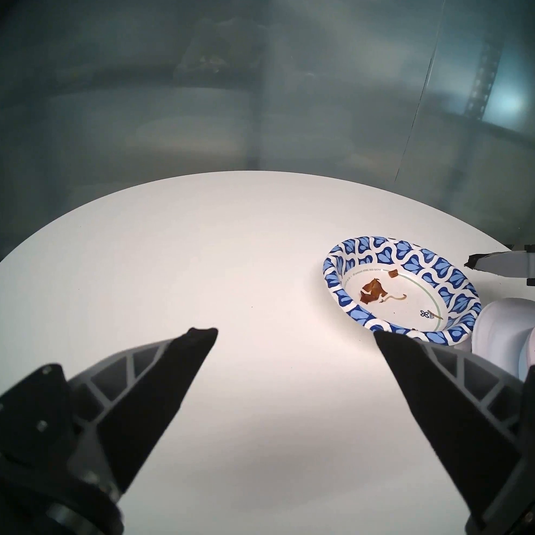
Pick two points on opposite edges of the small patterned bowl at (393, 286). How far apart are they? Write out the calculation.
Real span ≈ 18.0 cm
Edges: (322, 272), (480, 304)
Span in pixels = sqrt((480 - 322)^2 + (304 - 272)^2) = 161 px
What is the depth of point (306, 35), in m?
0.546
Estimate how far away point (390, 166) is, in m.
0.813
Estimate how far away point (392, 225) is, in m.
0.500
